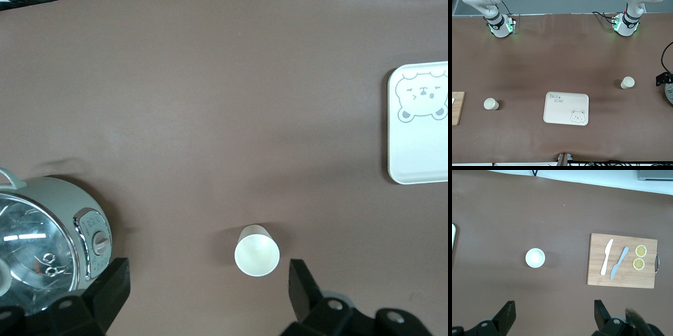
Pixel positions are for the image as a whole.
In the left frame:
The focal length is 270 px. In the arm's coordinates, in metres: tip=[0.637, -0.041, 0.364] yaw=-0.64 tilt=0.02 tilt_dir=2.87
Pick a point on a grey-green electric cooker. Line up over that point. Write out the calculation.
Grey-green electric cooker: pixel (49, 239)
Spot straight below the gripper: (225, 184)
Gap right in the image ≈ -0.313 m
Gap up in the image ≈ -0.085 m
Image right, in the arm's axes = (cos(yaw), sin(yaw)) = (cos(-0.64), sin(-0.64)) = (0.802, -0.597)
Image up, in the arm's axes = (-sin(yaw), cos(yaw)) = (0.597, 0.802)
Move = gap right * image right + gap up * image up = -0.313 * (0.802, -0.597) + (-0.085) * (0.597, 0.802) = (-0.302, 0.119) m
Goal = tip + move = (0.637, -0.041) + (-0.302, 0.119) = (0.335, 0.078) m
Distance to move = sqrt((-0.302)^2 + 0.119^2) = 0.325 m
Already lined up (within 0.02 m)? 0.325 >= 0.02, so no
